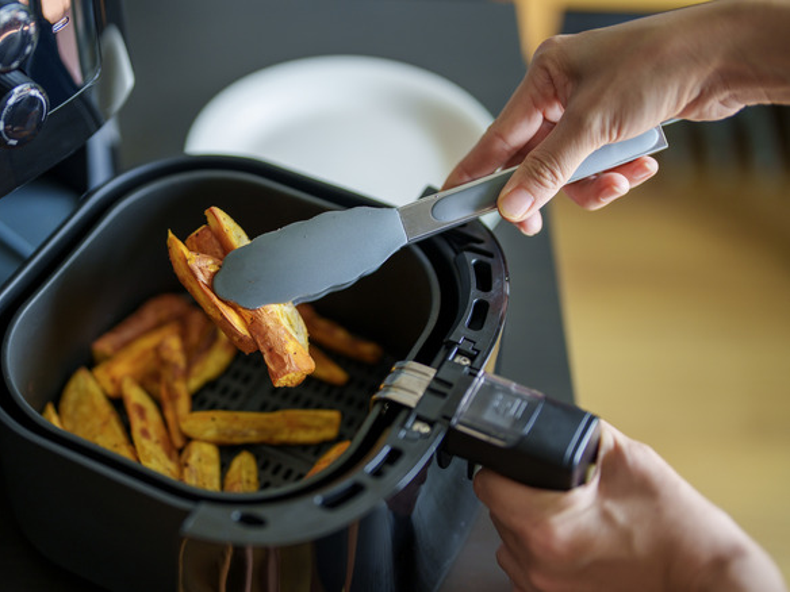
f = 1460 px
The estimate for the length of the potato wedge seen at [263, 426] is 8.4 centimeters.
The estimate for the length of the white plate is 19.3 centimeters.
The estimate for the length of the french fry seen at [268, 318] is 9.8 centimeters.
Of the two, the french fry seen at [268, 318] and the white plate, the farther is the white plate.
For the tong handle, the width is 2.0 centimeters.
